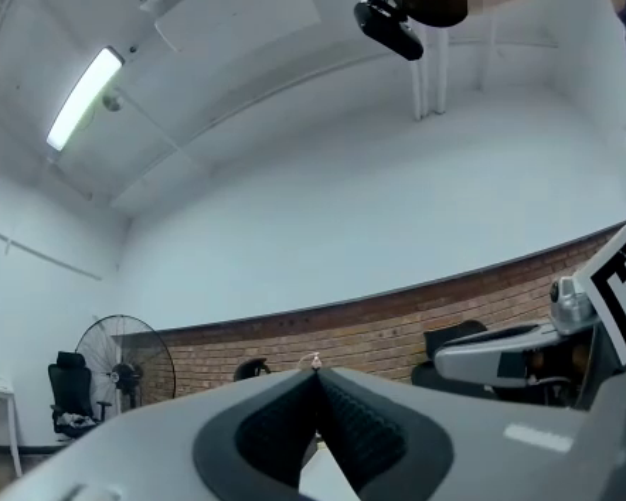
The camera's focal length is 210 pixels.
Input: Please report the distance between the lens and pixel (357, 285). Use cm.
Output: About 122.6 centimeters
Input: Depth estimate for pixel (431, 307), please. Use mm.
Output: About 1142 millimeters
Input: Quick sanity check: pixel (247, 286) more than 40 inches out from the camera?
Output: Yes
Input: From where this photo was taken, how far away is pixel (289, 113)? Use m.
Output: About 1.886 meters
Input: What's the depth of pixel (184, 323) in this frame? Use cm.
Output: About 154.5 centimeters
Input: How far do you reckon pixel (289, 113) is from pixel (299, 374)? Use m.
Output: About 2.273 meters
